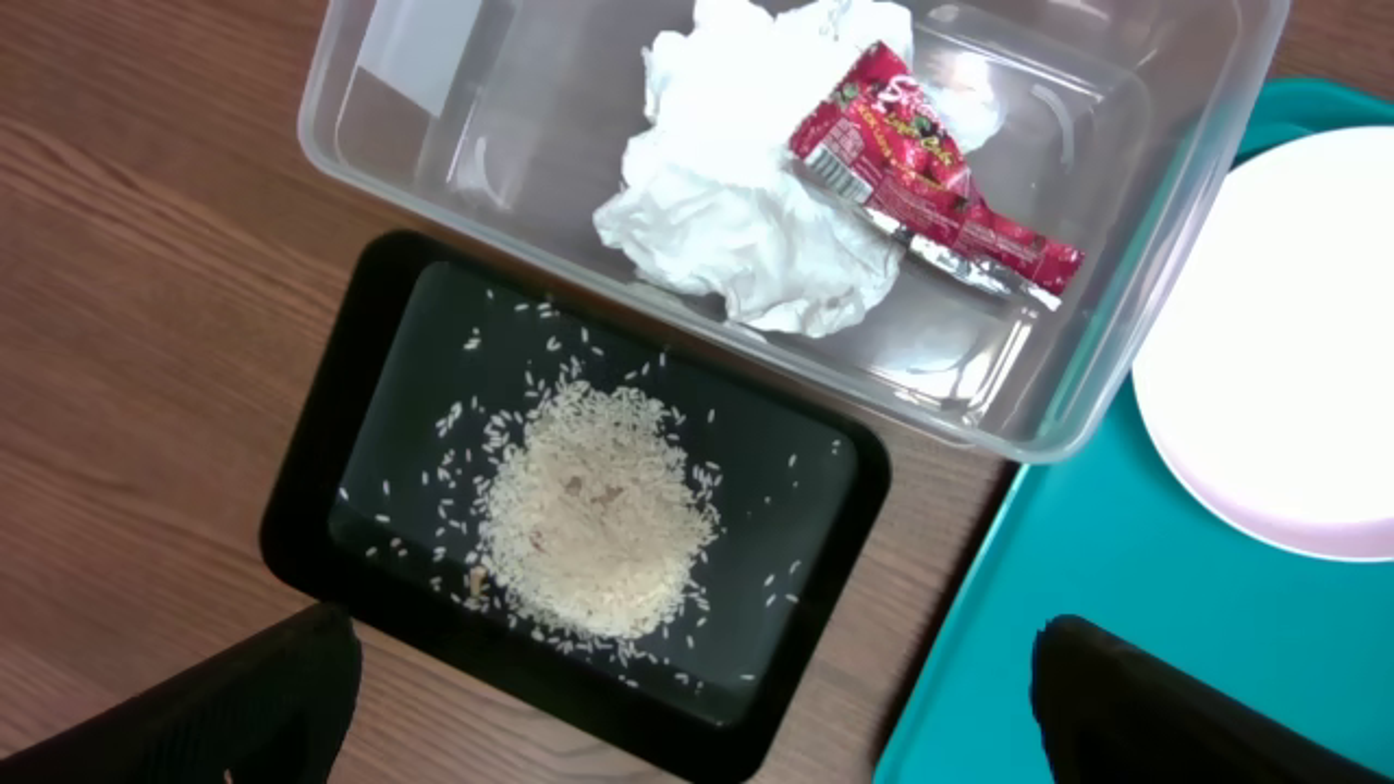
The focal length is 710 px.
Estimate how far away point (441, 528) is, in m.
0.380
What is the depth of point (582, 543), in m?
0.369
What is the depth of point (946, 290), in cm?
34.1
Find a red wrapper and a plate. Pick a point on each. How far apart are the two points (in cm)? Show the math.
Red wrapper: at (874, 142), depth ≈ 31.3 cm
Plate: at (1266, 360), depth ≈ 32.4 cm
Gap across the image ≈ 20.8 cm
Depth gap = 32.4 - 31.3 = 1.1 cm
Distance = sqrt(gap across the image^2 + depth gap^2) = sqrt(20.8^2 + 1.1^2) = 20.8 cm
